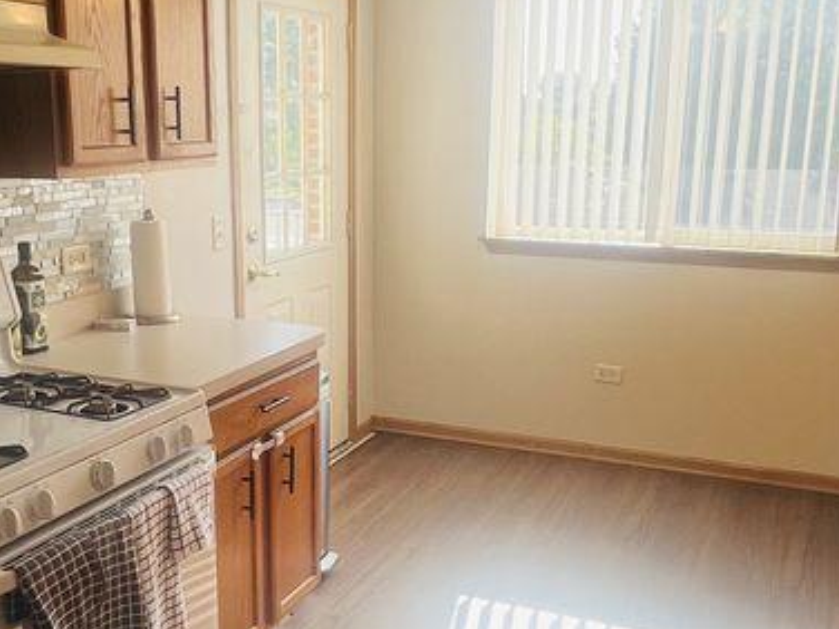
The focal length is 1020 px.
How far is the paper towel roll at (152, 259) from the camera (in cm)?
317.0
